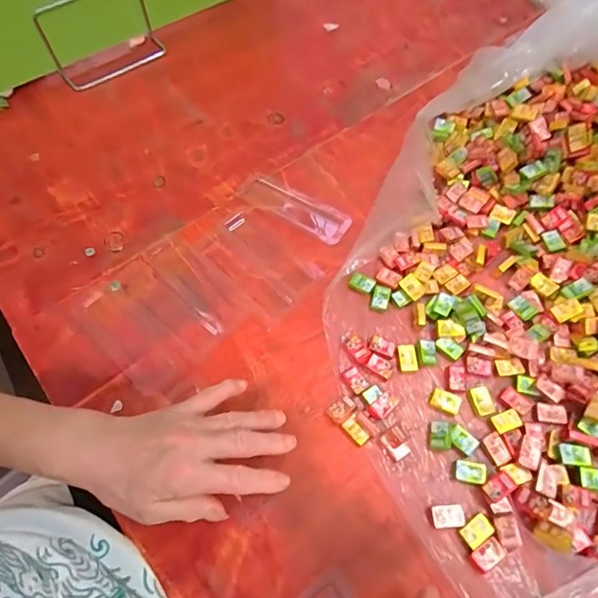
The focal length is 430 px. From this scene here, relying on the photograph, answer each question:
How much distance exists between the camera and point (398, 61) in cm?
64.2

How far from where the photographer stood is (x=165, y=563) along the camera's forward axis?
13.68 inches

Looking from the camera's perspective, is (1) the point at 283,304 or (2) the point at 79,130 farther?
(2) the point at 79,130

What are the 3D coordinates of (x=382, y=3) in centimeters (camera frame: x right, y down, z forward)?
(14.0, -50.0, 72.9)

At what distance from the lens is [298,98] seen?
1.966 feet

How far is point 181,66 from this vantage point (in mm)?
624

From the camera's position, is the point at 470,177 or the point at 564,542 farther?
the point at 470,177

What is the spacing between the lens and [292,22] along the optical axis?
0.684 metres

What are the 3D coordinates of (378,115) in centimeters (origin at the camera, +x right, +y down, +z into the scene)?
(10.9, -25.2, 59.3)

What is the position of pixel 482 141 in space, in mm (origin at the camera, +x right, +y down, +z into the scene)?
(223, -191, 525)

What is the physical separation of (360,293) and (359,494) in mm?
195

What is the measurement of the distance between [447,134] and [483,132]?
44mm

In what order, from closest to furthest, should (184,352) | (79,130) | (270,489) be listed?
(270,489)
(184,352)
(79,130)

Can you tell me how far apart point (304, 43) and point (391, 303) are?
1.507 feet

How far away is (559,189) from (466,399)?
265 millimetres

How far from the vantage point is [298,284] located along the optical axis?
47.2cm

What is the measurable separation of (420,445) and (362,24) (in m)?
0.651

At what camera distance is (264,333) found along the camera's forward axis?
0.442 meters

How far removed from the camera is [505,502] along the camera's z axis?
1.191 ft

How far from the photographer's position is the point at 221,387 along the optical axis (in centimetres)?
36.8

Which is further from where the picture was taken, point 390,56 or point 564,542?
point 390,56

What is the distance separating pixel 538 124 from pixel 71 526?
60.3 cm

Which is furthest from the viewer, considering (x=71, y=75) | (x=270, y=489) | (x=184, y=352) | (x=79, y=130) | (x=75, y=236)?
(x=71, y=75)
